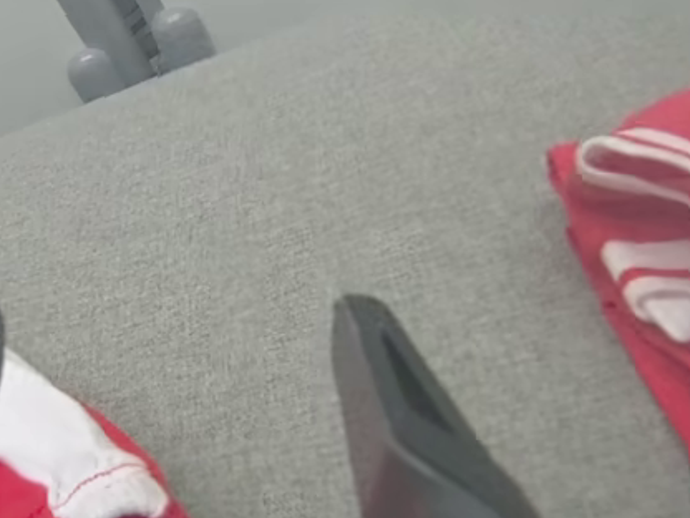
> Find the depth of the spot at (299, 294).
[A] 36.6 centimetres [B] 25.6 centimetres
B
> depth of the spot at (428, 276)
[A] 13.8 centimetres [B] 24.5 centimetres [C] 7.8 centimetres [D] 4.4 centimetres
B
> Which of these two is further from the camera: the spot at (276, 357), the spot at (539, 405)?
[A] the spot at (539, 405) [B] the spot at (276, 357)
B
